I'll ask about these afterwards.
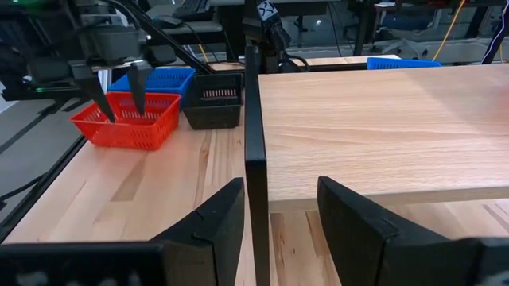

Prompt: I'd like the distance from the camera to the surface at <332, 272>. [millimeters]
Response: 269 millimeters

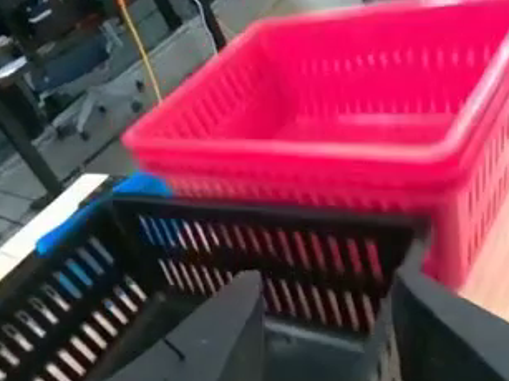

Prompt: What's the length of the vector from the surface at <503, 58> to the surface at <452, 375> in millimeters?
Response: 124 millimeters

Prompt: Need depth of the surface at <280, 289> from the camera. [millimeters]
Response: 206 millimeters

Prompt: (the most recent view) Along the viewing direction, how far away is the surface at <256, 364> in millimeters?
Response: 89 millimeters

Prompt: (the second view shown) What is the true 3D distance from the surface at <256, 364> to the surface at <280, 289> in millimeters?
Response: 117 millimeters

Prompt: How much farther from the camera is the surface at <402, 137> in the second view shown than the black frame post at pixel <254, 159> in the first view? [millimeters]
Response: 130 millimeters

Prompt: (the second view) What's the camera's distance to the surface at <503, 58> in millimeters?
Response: 167 millimeters

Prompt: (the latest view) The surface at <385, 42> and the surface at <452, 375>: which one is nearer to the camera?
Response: the surface at <452, 375>

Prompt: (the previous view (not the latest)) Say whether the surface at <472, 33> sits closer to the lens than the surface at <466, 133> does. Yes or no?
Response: no

